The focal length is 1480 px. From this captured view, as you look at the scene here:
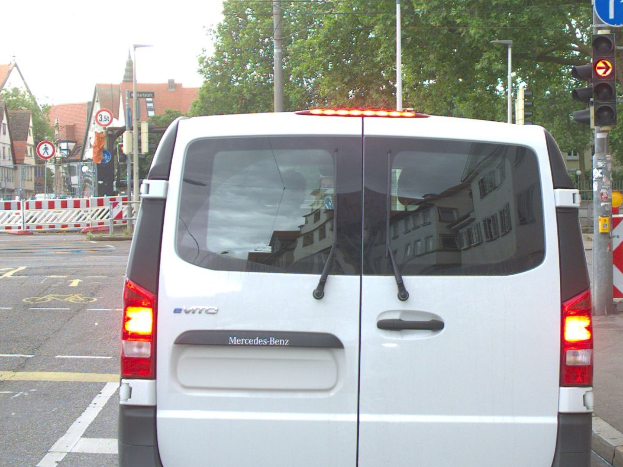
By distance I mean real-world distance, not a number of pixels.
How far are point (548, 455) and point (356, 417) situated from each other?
73 centimetres

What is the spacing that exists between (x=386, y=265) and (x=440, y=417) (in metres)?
0.59

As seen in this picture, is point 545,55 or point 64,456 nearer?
point 64,456

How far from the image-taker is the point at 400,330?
541 centimetres

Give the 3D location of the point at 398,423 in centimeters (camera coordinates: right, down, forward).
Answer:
(32, 70, 548)

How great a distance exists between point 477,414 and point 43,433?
488cm

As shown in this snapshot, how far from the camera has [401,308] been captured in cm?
544

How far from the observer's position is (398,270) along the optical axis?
543 cm

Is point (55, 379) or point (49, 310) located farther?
point (49, 310)

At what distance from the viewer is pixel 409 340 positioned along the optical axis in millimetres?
5379

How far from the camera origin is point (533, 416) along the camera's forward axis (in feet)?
17.9

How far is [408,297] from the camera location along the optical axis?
17.6 feet

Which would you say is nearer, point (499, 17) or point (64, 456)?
point (64, 456)

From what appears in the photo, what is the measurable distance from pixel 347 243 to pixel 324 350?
1.33ft

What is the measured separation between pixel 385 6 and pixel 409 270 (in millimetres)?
44353

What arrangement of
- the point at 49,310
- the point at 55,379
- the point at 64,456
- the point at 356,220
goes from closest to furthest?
the point at 356,220
the point at 64,456
the point at 55,379
the point at 49,310

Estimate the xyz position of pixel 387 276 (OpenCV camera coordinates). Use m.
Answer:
(0.28, 0.16, 5.43)

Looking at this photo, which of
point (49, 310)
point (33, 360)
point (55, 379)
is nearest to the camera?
point (55, 379)

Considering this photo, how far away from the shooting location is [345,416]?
5.45 meters

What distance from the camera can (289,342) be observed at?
5455 mm

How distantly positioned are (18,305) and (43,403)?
25.7 feet

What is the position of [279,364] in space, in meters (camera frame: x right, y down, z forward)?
(-0.12, 0.48, 5.49)

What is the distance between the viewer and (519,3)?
136ft
